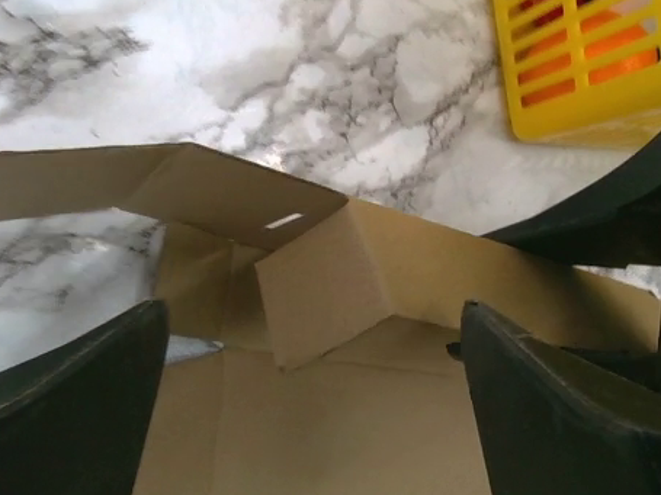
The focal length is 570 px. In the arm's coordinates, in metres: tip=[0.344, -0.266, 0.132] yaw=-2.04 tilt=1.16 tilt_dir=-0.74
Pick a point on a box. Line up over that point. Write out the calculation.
Box: pixel (311, 455)
Where the gripper would land: (189, 333)
Error right in the image ≈ 0.062 m
Error up in the image ≈ -0.053 m
Image right, in the arm's axes = (cos(yaw), sin(yaw)) = (cos(-2.04), sin(-2.04)) = (-0.452, -0.892)
Image up, in the arm's axes = (-sin(yaw), cos(yaw)) = (0.892, -0.452)
Move = error right × image right + error up × image up = 0.062 × (-0.452, -0.892) + (-0.053) × (0.892, -0.452) = (-0.075, -0.031) m
Goal = tip + move = (0.344, -0.266) + (-0.075, -0.031) = (0.269, -0.297) m
Length of the move = √((-0.075)² + (-0.031)²) = 0.081 m
Lined up before moving (within 0.02 m)? 0.081 ≥ 0.02, so no
